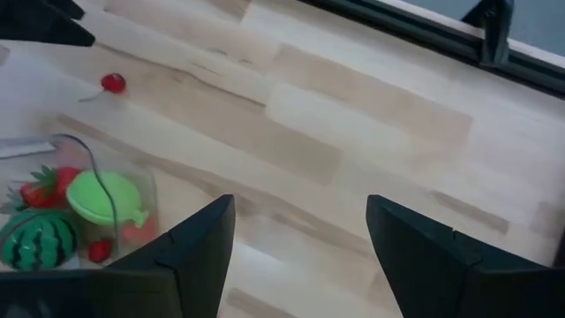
Of the spot at pixel x=69, y=284 and the spot at pixel x=279, y=167, the more distant from the viewpoint is the spot at pixel x=279, y=167.
Between the spot at pixel x=171, y=213 and the spot at pixel x=468, y=246, the one that lies farther from the camera is the spot at pixel x=171, y=213.
The camera depth at the spot at pixel x=414, y=27 is 296 mm.
As the crow flies, the spot at pixel x=468, y=246 to the spot at pixel x=364, y=192 is 236 mm.
The spot at pixel x=244, y=118 sits 316 mm from the camera.
The distance between the lens and the spot at pixel x=364, y=192 is 299 mm.
Between the spot at pixel x=244, y=118 and the spot at pixel x=414, y=27, the distance is 202 mm.
